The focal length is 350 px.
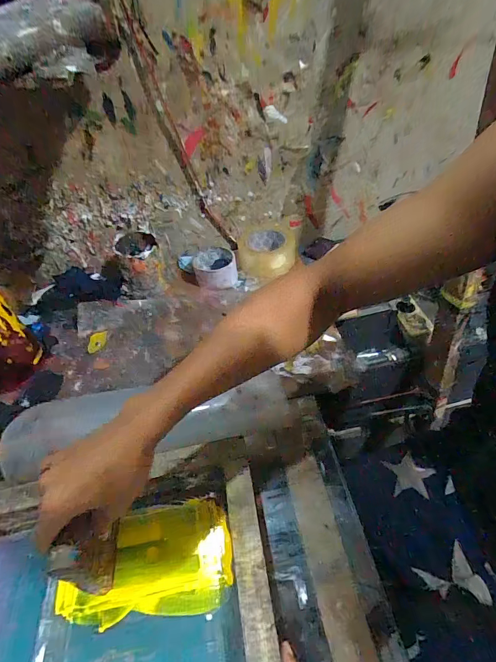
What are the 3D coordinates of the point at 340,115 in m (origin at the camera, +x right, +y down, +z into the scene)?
(0.162, -0.377, 0.628)

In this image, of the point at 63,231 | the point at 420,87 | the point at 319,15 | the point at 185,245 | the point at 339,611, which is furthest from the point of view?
the point at 185,245

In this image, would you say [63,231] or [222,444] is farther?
[63,231]

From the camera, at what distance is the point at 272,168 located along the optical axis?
0.69 metres

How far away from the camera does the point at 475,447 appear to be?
1.420 feet

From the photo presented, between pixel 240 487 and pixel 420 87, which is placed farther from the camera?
pixel 420 87

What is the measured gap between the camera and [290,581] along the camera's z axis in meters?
0.36

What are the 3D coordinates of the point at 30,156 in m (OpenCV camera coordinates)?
(-0.354, -0.283, 0.592)

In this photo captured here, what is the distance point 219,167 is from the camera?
27.09 inches

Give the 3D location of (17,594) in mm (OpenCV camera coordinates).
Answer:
(-235, 269, 356)

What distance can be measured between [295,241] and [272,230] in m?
0.09

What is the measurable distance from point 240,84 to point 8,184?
429 mm

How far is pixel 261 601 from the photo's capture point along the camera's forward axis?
1.020 feet

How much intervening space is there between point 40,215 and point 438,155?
0.78m

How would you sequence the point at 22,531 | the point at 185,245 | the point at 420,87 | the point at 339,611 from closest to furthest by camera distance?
the point at 339,611, the point at 22,531, the point at 420,87, the point at 185,245

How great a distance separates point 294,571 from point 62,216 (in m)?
0.69

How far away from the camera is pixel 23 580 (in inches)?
14.31

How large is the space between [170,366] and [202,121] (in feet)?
1.37

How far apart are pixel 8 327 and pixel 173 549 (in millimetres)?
388

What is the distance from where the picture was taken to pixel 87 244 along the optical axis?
2.405ft

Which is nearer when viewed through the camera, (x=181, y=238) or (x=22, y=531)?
(x=22, y=531)

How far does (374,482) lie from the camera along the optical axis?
45.8 cm

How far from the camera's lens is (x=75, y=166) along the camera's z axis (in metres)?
0.62
